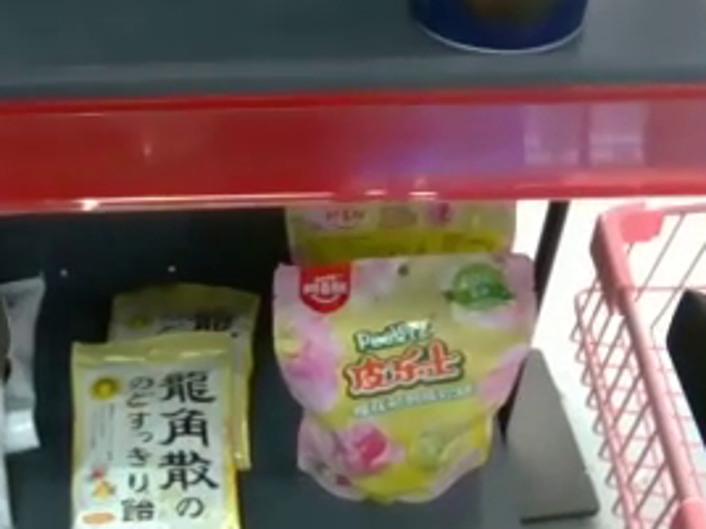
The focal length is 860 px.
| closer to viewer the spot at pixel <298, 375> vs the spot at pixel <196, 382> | the spot at pixel <298, 375> |
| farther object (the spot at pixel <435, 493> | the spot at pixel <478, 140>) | the spot at pixel <435, 493> |
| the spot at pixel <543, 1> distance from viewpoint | 31.3 centimeters |
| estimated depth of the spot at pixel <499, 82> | 31.7 centimeters |
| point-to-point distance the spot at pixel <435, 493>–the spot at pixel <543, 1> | 47.4 centimeters |
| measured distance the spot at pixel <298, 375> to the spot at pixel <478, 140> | 30.6 centimeters |
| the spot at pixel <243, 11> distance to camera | 34.2 centimeters |
